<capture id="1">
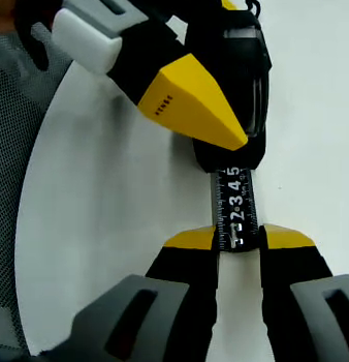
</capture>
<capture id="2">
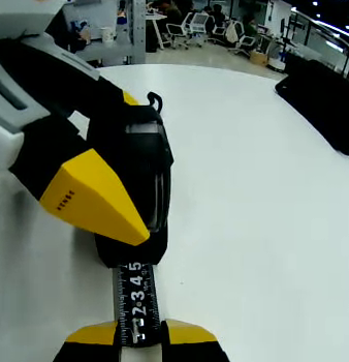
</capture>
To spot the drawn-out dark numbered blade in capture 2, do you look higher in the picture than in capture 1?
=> no
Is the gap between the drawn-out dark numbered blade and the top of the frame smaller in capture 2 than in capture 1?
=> no
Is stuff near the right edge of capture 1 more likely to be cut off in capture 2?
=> no
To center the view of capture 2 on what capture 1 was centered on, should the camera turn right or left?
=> left
